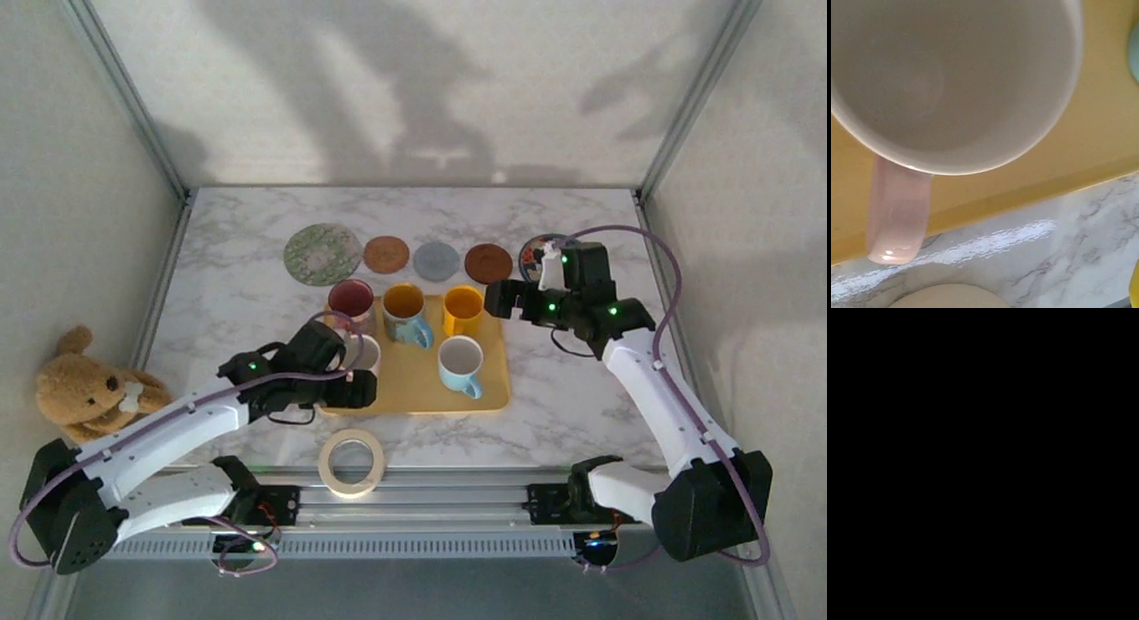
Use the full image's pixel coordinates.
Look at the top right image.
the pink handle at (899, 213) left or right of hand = left
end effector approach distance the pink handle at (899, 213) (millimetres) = 16
